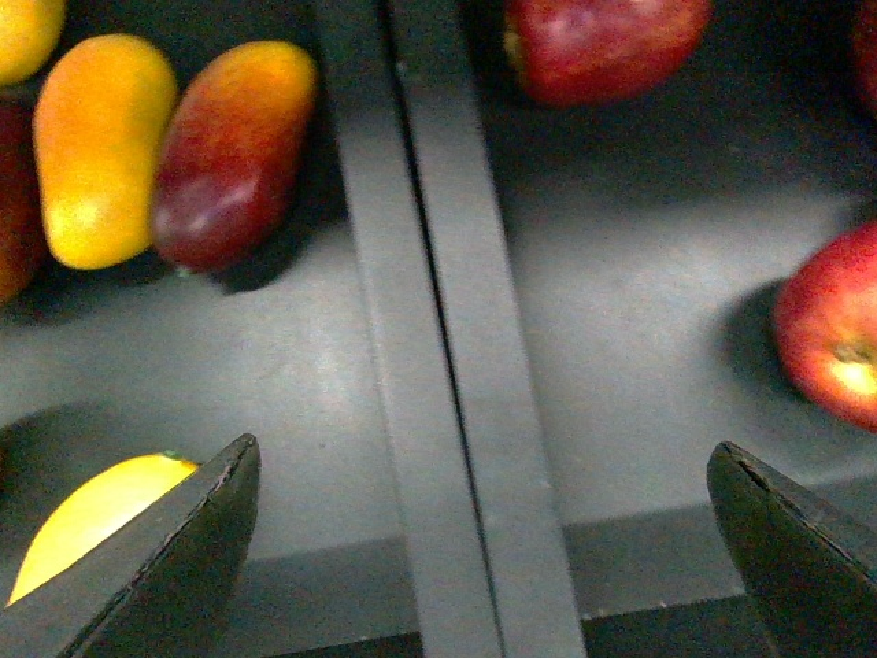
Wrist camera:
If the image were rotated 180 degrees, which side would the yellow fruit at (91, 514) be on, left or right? Right.
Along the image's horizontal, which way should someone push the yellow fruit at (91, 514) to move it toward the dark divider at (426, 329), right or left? Right.
